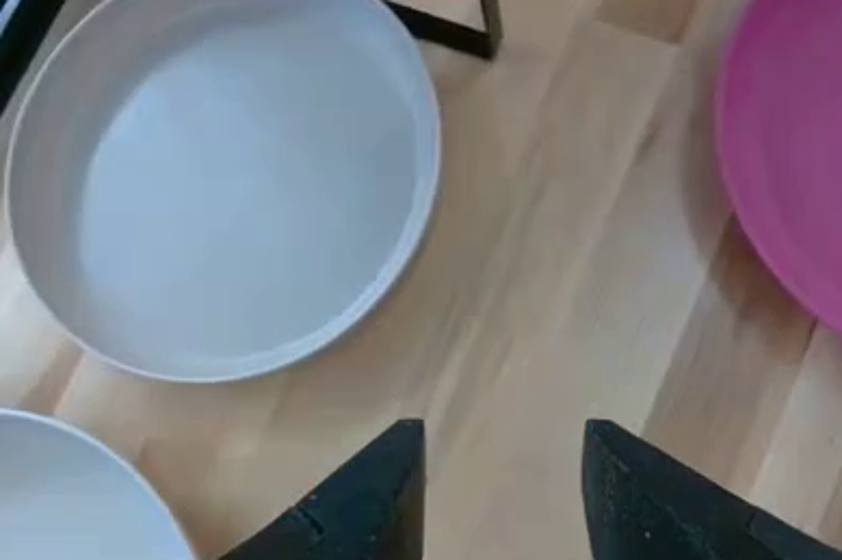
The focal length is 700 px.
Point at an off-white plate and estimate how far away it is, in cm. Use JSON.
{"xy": [226, 148], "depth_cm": 30.8}
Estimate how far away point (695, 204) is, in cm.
27.8
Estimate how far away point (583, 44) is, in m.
0.296
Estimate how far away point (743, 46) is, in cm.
26.5
